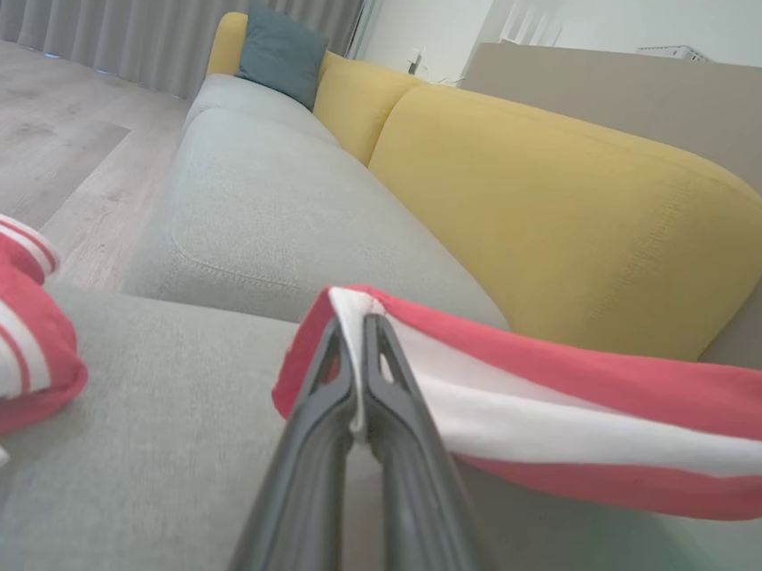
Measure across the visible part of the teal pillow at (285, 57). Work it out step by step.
Physical size ≈ 43.1 cm
Edges: (245, 38), (318, 72)
Apparent size = √((318 − 245)² + (72 − 38)²) = 81 px
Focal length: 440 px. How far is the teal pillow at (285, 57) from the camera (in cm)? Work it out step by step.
Distance = focal length × physical size ÷ apparent size = 440 × 43.1 ÷ 81 = 234.1 cm
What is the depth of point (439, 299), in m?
0.633
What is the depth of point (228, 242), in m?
0.537
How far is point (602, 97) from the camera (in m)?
1.088
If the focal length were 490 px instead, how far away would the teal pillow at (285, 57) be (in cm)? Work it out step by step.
Distance = focal length × physical size ÷ apparent size = 490 × 43.1 ÷ 81 = 260.7 cm
